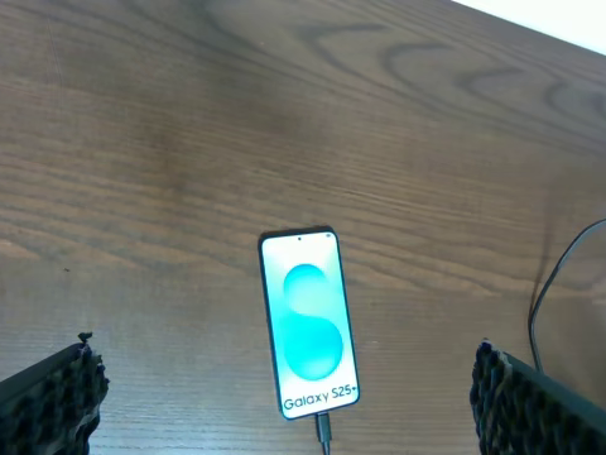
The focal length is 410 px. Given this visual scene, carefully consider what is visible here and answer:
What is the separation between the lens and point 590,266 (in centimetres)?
51.1

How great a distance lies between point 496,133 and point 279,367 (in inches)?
14.49

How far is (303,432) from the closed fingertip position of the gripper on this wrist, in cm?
29.6

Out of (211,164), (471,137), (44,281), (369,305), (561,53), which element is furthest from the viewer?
(561,53)

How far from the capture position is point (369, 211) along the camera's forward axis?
0.411 meters

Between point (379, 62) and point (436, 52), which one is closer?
point (379, 62)

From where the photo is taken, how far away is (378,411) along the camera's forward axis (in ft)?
1.251

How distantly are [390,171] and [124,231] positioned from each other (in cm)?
26.3

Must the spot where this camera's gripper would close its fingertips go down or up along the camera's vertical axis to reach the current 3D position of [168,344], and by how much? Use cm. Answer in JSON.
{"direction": "down", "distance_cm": 6.0}

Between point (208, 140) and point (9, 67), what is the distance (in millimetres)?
164

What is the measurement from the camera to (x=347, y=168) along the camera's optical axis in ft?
1.345

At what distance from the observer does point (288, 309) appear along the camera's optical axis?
0.359 metres

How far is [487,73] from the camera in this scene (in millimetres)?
501

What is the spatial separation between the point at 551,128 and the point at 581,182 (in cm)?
8.0

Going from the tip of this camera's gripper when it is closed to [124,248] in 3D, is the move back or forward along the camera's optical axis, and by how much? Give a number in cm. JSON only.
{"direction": "forward", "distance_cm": 23.0}

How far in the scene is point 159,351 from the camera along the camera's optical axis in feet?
1.060

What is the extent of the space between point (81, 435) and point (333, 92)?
1.259 feet

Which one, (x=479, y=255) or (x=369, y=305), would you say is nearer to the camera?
(x=369, y=305)

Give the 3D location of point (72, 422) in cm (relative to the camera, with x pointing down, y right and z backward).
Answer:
(4.3, -5.1, -8.8)

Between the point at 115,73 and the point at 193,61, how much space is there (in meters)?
0.069

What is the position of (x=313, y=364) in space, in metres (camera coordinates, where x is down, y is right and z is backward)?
(0.119, 0.009, -0.358)

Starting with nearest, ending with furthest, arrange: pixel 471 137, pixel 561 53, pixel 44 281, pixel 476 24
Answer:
pixel 44 281, pixel 471 137, pixel 476 24, pixel 561 53

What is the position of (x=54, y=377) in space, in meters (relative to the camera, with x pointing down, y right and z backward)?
(0.030, -0.050, -0.081)

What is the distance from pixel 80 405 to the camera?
9.1 centimetres

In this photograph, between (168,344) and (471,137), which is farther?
(471,137)

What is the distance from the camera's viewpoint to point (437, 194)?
44.4 centimetres

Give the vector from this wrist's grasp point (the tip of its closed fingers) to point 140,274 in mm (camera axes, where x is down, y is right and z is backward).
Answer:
(4, -128, -232)
